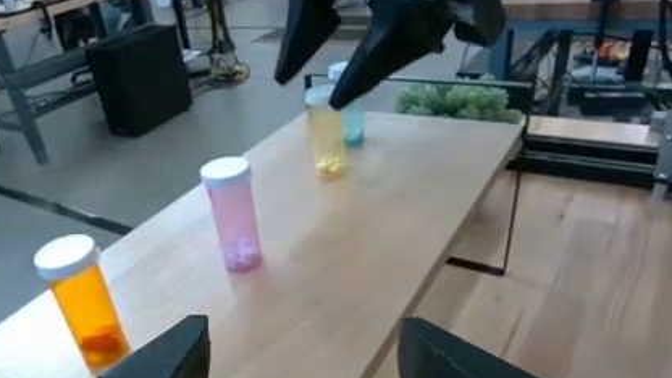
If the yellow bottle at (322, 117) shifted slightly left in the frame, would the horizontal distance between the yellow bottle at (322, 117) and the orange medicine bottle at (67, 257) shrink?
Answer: yes
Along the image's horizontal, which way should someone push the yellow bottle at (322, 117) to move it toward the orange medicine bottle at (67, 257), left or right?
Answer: left
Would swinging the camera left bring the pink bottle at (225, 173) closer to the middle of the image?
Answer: yes
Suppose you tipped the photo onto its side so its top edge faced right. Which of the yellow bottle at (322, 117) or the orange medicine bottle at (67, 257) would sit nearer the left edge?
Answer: the orange medicine bottle
